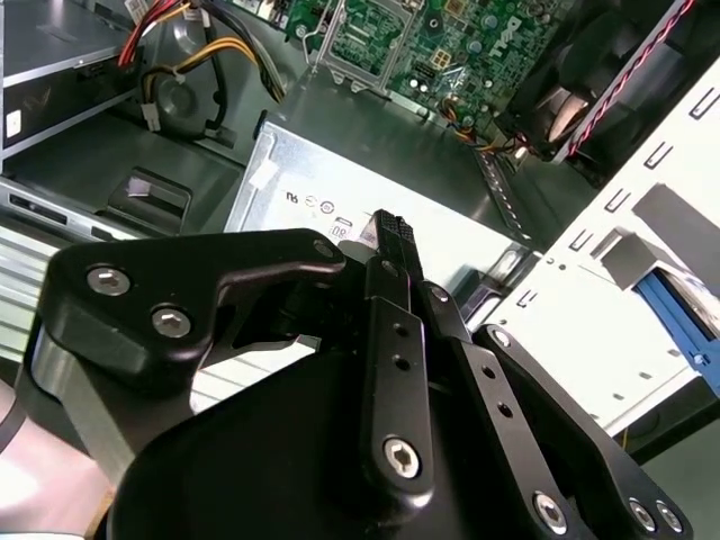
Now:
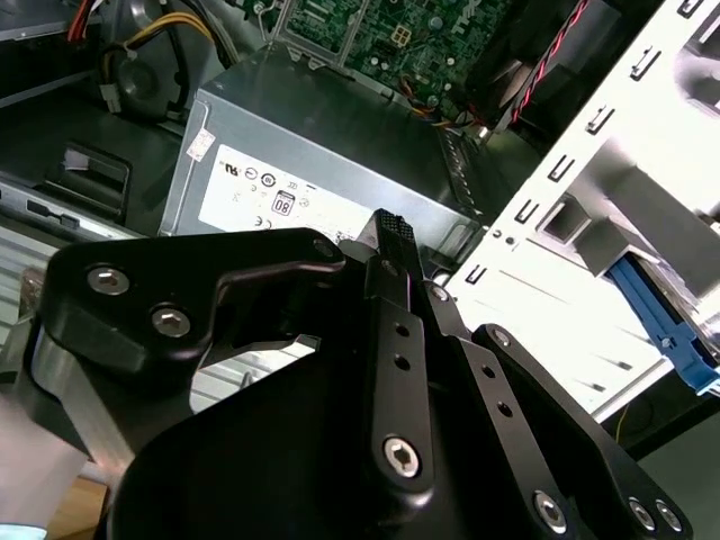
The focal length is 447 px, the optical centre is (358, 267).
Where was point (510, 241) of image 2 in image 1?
[562, 267]
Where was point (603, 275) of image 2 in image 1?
[631, 289]
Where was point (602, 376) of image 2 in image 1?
[621, 385]
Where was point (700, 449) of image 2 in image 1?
[706, 452]
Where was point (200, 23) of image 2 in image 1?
[246, 46]
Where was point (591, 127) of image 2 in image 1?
[649, 163]
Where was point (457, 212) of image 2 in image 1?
[508, 237]
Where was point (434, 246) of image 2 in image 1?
[484, 270]
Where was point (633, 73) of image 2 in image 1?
[693, 113]
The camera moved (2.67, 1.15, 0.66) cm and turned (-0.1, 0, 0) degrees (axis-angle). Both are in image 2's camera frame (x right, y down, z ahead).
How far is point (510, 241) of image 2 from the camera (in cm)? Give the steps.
Same point in image 1: (562, 267)
Lens distortion: small
Without the rotation = (562, 267) rotated by (0.1, 0, 0) degrees = (562, 266)
Shift in x = 562 - 510 = 52 px
Pixels from centre = 562 - 358 = 204 px
Depth = (focal length * move right - pixels from centre * move ahead) / shift = (447 * 2.67 - 204 * 0.66) / 52 = (1193.49 - 134.64) / 52 = 1058.85 / 52 = 20.4 cm
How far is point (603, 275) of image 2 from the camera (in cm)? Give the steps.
Same point in image 1: (631, 289)
Lens distortion: small
Without the rotation = (631, 289) rotated by (0.1, 0, 0) degrees = (631, 288)
Shift in x = 631 - 603 = 28 px
Pixels from centre = 631 - 358 = 273 px
Depth = (focal length * move right - pixels from centre * move ahead) / shift = (447 * 2.67 - 273 * 0.66) / 28 = (1193.49 - 180.18) / 28 = 1013.31 / 28 = 36.2 cm
